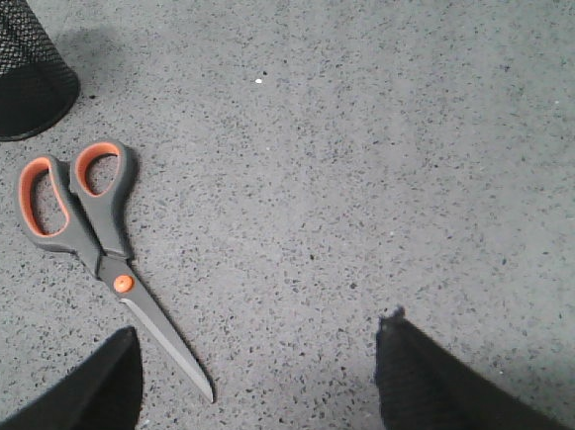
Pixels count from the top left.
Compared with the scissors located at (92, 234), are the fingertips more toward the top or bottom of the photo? bottom
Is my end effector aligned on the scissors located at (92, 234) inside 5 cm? no
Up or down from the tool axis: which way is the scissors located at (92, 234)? down
